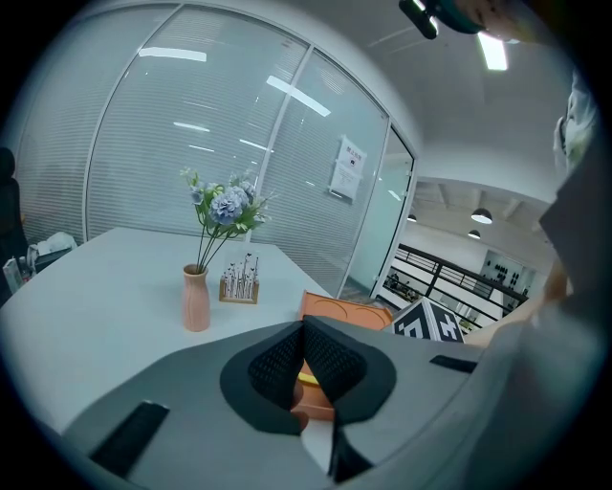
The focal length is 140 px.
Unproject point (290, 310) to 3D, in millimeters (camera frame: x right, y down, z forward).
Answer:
(-45, 187, 392)

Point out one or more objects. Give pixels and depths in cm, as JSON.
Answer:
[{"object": "box", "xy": [346, 309], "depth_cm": 34.6}]

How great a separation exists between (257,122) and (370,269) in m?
2.170

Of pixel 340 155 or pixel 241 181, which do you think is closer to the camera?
pixel 241 181

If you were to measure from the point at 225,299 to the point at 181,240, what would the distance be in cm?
52.6

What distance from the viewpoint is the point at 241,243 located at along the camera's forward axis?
0.833 metres

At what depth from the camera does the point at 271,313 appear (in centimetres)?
35.7

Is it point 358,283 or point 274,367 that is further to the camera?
point 358,283

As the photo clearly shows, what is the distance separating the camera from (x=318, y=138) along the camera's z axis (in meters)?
0.928

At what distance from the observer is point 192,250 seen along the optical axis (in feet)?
1.813

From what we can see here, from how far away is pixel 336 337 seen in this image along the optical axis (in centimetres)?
6.9

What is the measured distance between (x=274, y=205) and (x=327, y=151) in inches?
23.51

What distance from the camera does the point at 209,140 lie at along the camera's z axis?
603 mm

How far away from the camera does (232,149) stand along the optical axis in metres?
0.686

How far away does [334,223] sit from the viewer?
1.267 meters

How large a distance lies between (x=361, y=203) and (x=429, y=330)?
1445 millimetres

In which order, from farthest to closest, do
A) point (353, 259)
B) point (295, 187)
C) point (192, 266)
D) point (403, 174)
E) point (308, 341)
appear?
point (403, 174), point (353, 259), point (295, 187), point (192, 266), point (308, 341)

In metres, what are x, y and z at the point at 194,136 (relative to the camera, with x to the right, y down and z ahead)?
(-0.603, -0.591, 0.552)
